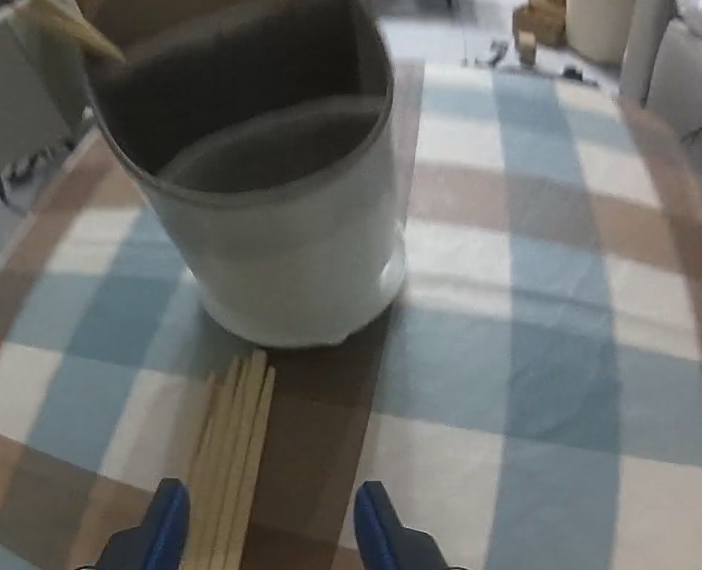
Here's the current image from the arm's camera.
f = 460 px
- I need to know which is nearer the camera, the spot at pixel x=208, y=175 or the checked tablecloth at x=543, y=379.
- the spot at pixel x=208, y=175
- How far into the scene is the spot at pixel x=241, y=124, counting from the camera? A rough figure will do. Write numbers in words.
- eighteen centimetres
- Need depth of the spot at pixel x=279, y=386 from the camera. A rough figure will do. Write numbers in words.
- twenty-one centimetres
